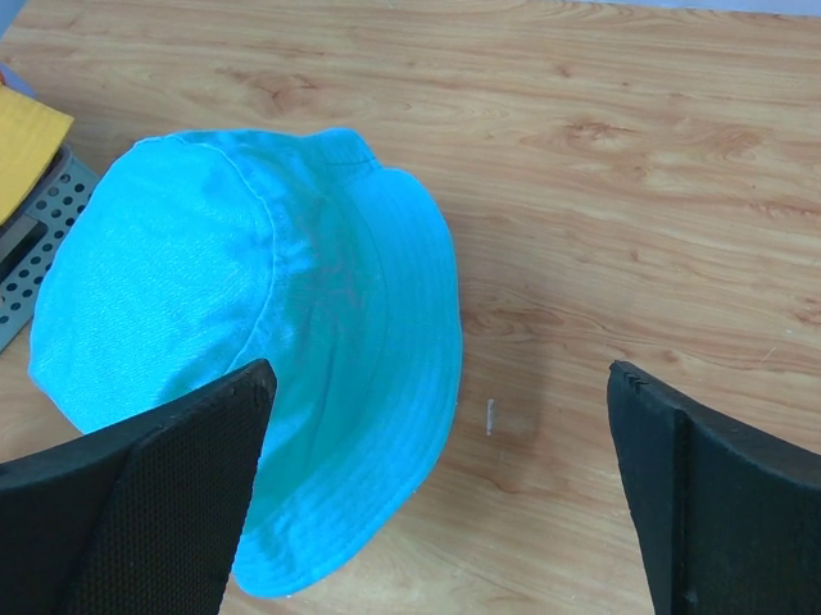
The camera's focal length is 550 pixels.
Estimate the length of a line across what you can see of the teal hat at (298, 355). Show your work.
Physical size ≈ 20.6 cm
Endpoints: (109, 172), (424, 477)
Size in the image = √((424 - 109)² + (477 - 172)²) = 438 px
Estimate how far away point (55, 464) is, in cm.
7.9
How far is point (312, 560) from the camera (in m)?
0.273
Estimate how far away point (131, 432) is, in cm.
9.4
